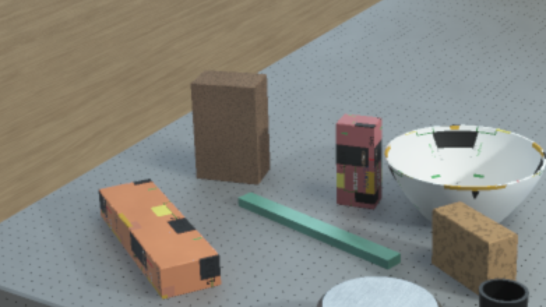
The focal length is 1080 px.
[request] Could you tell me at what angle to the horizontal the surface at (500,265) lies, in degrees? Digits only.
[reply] 90
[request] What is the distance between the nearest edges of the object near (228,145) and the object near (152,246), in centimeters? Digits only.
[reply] 6.7
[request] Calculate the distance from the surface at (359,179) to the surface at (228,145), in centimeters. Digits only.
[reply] 13.1
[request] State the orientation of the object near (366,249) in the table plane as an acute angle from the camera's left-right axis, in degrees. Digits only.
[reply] 45
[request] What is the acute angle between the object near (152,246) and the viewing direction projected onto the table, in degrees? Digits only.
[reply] 25
